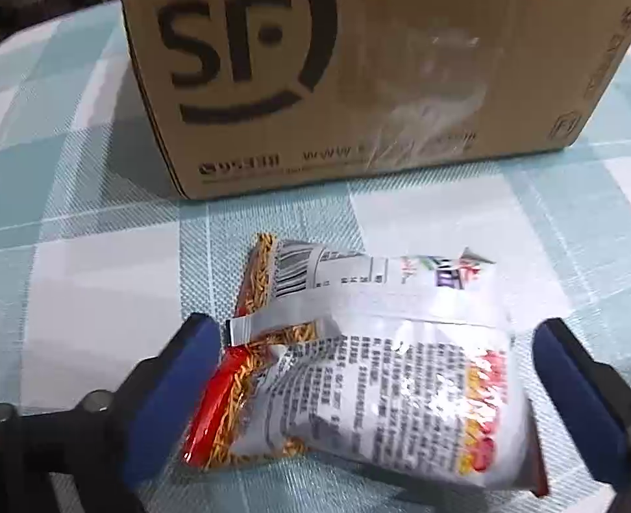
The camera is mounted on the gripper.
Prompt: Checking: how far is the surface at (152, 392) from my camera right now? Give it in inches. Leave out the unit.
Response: 3.1

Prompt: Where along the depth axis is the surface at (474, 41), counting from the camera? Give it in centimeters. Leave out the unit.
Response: 10.9

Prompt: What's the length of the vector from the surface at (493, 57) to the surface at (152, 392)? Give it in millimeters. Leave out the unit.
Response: 142

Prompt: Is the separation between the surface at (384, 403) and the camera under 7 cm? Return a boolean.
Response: False

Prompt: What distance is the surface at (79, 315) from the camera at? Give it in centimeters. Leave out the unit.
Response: 14.7

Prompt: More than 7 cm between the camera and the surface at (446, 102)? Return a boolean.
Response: True

